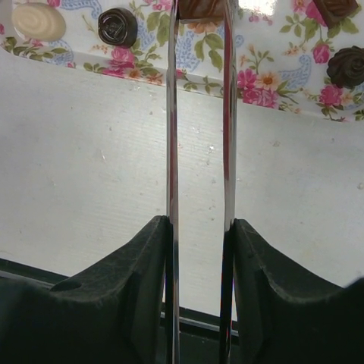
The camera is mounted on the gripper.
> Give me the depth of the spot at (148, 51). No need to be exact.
25 centimeters
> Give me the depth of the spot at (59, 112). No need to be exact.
29 centimeters
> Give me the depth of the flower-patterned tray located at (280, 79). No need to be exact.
24 centimeters
